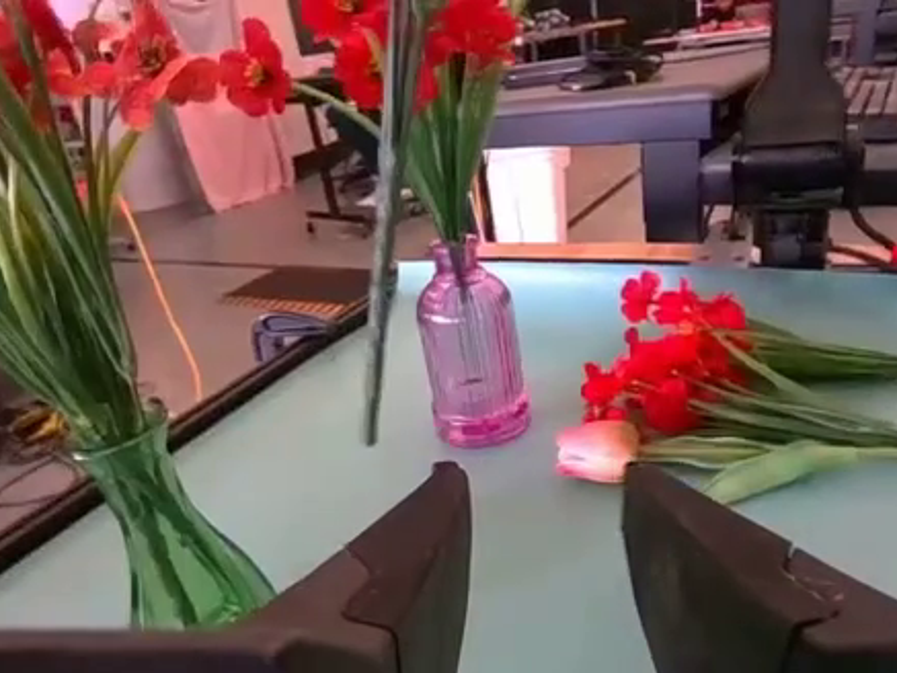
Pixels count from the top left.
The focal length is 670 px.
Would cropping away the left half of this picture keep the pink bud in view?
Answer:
yes
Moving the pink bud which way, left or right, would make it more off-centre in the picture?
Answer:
right
